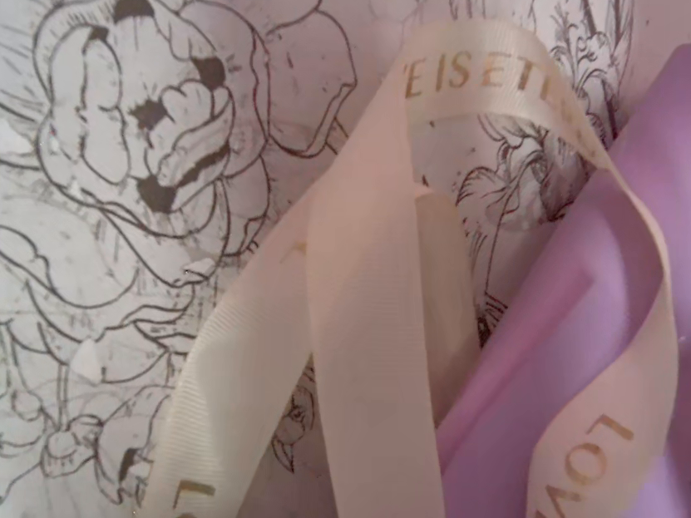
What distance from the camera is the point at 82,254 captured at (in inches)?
4.45

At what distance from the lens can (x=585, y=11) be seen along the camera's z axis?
0.664 feet

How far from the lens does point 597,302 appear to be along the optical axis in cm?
14.4

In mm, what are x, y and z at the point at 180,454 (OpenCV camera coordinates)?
(-37, 41, 122)

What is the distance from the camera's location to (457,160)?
170mm

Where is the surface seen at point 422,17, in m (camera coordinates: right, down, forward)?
(0.021, -0.062, 0.162)

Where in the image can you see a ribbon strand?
(368, 336)

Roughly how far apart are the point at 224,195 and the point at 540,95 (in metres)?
0.109

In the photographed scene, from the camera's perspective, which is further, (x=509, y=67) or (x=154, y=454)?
(x=509, y=67)

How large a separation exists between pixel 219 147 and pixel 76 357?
5.2 cm

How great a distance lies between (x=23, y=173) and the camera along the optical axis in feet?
0.352

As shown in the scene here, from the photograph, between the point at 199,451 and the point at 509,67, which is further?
the point at 509,67

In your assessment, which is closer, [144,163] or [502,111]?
[144,163]

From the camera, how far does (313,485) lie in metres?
0.144

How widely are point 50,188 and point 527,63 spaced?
0.446 feet

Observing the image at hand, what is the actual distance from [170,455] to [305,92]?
0.283 feet

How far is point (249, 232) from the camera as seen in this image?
13.4 centimetres

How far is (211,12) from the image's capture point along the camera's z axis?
0.419 ft
